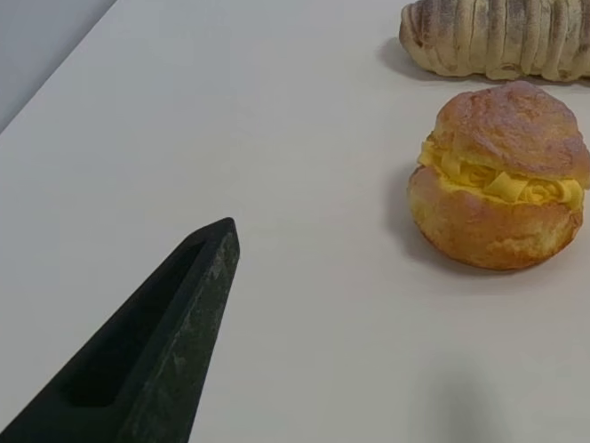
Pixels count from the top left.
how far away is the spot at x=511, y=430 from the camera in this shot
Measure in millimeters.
approx. 174 mm
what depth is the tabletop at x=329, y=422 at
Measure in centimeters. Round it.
approx. 19 cm
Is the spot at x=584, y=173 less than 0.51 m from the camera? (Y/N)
Y
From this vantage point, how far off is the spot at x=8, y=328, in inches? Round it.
approx. 10 in
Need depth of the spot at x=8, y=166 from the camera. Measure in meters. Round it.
approx. 0.35 m
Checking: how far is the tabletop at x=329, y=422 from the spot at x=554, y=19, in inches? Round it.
approx. 10 in
